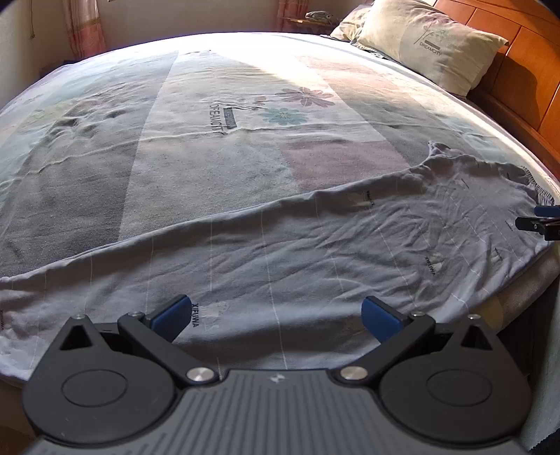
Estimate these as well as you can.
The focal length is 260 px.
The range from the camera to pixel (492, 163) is 35 cm.
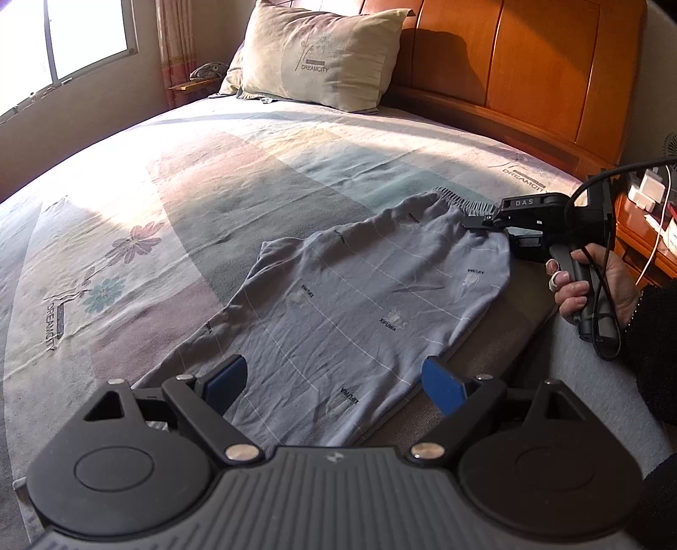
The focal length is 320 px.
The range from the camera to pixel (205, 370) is 26 cm.
